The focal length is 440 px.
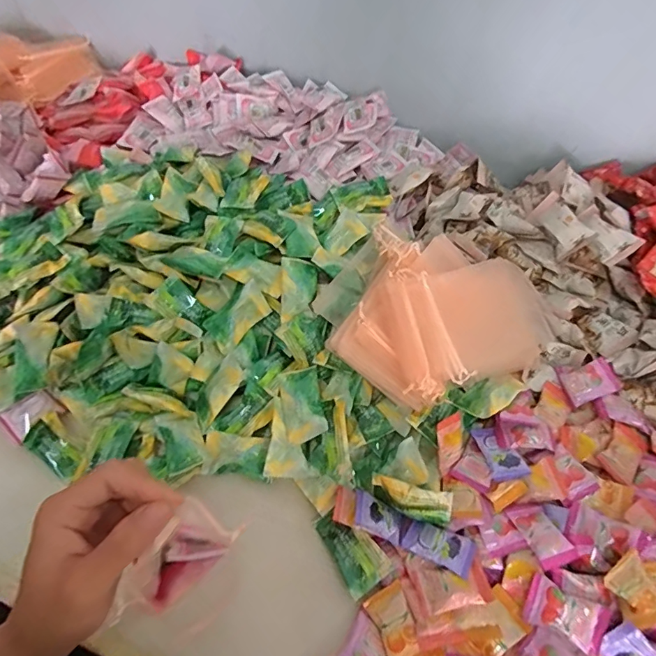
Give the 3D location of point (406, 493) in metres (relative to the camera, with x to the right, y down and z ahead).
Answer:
(0.067, 0.141, 0.378)

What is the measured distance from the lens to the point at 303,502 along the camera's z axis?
41.1 centimetres

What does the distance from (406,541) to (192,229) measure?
38.3 cm

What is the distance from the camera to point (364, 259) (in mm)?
490

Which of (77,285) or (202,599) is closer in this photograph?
(202,599)

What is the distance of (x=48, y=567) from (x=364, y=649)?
23.3 cm

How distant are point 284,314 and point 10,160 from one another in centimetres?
41.9

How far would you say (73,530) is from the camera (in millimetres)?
244

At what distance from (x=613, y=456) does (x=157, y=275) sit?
0.468m

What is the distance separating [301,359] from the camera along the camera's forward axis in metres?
0.435

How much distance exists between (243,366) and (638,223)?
0.481 metres

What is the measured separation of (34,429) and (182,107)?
0.474 meters

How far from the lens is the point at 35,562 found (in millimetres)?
242

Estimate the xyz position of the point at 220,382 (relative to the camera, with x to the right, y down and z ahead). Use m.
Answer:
(-0.104, 0.053, 0.432)

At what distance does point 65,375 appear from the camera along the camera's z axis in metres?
0.457

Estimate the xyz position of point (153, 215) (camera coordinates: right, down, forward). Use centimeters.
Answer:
(-19.0, -12.2, 48.1)

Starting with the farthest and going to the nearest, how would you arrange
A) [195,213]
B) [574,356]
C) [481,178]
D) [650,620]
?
[481,178] > [195,213] > [574,356] > [650,620]

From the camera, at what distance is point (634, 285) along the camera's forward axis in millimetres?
517

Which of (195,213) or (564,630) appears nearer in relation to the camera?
(564,630)

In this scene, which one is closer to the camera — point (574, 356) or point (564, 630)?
point (564, 630)

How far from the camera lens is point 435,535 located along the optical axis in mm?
374

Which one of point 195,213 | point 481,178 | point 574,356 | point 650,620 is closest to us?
point 650,620

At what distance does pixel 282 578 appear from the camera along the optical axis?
0.382 metres
